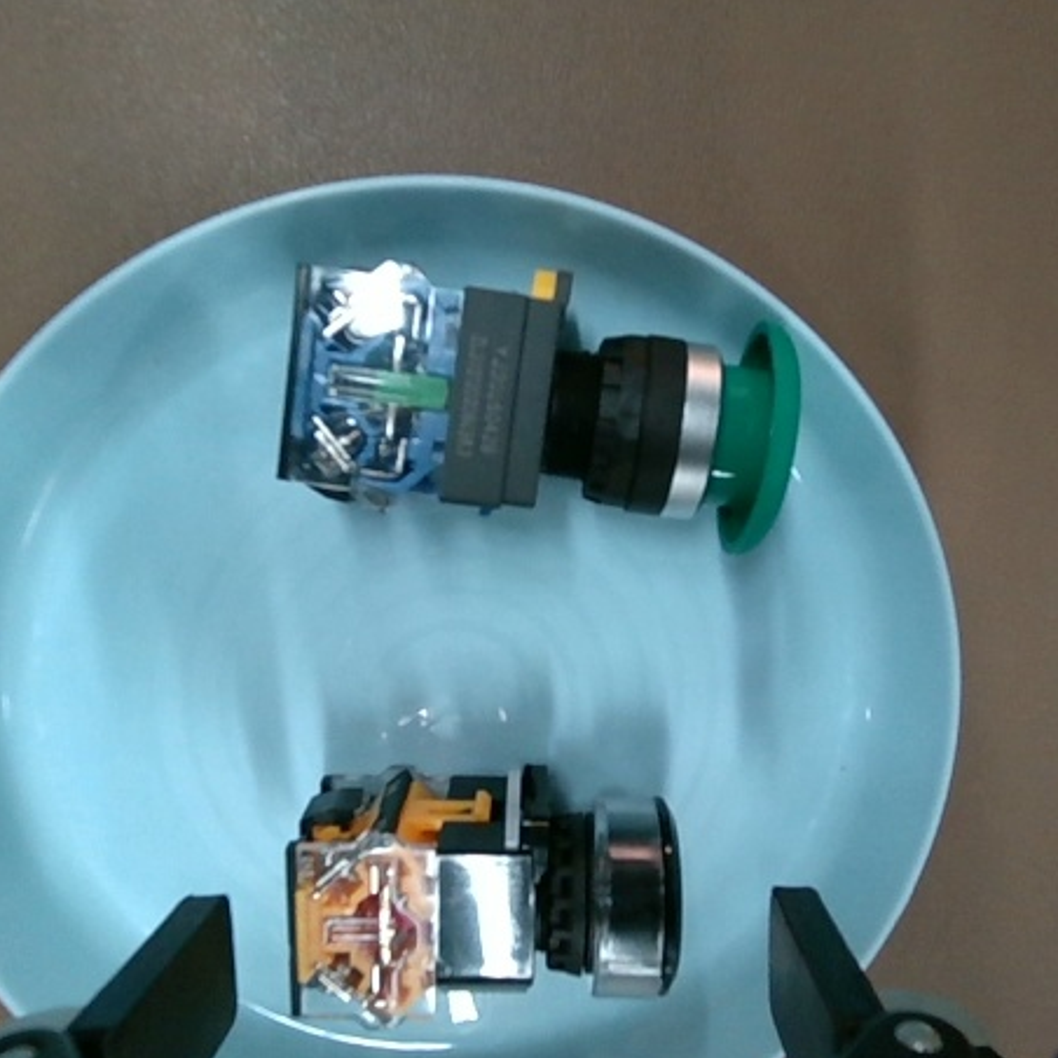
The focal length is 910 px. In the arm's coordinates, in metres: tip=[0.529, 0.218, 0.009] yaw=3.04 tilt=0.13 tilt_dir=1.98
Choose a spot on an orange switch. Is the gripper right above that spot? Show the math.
Orange switch: at (488, 897)
Where the gripper would land: (507, 910)
Gap right in the picture ≈ -0.003 m
Gap up in the picture ≈ 0.008 m
Picture right, in the arm's axes = (cos(yaw), sin(yaw)) = (cos(3.04), sin(3.04)) = (-0.995, 0.101)
Picture up, in the arm's axes = (-sin(yaw), cos(yaw)) = (-0.101, -0.995)
Move = gap right · picture right + gap up · picture up = -0.003 · (-0.995, 0.101) + 0.008 · (-0.101, -0.995) = (0.002, -0.008) m
Target = tip + move = (0.529, 0.218) + (0.002, -0.008) = (0.531, 0.210) m
Distance to move = √(0.002² + (-0.008)²) = 0.008 m
Lined up (within 0.02 m)? 0.008 < 0.02, so yes
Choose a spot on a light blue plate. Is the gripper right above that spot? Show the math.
Light blue plate: at (45, 464)
Where the gripper would land: (507, 910)
Gap right in the picture ≈ -0.077 m
Gap up in the picture ≈ 0.082 m
Picture right, in the arm's axes = (cos(yaw), sin(yaw)) = (cos(3.04), sin(3.04)) = (-0.995, 0.101)
Picture up, in the arm's axes = (-sin(yaw), cos(yaw)) = (-0.101, -0.995)
Move = gap right · picture right + gap up · picture up = -0.077 · (-0.995, 0.101) + 0.082 · (-0.101, -0.995) = (0.068, -0.089) m
Target = tip + move = (0.529, 0.218) + (0.068, -0.089) = (0.597, 0.129) m
Distance to move = √(0.068² + (-0.089)²) = 0.112 m
Lined up (within 0.02 m)? 0.112 ≥ 0.02, so no
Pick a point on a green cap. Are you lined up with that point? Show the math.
Green cap: at (759, 436)
Where the gripper would land: (507, 910)
Gap right in the picture ≈ 0.043 m
Gap up in the picture ≈ 0.085 m
Picture right, in the arm's axes = (cos(yaw), sin(yaw)) = (cos(3.04), sin(3.04)) = (-0.995, 0.101)
Picture up, in the arm's axes = (-sin(yaw), cos(yaw)) = (-0.101, -0.995)
Move = gap right · picture right + gap up · picture up = 0.043 · (-0.995, 0.101) + 0.085 · (-0.101, -0.995) = (-0.051, -0.080) m
Target = tip + move = (0.529, 0.218) + (-0.051, -0.080) = (0.478, 0.138) m
Distance to move = √((-0.051)² + (-0.080)²) = 0.095 m
Lined up (within 0.02 m)? 0.095 ≥ 0.02, so no
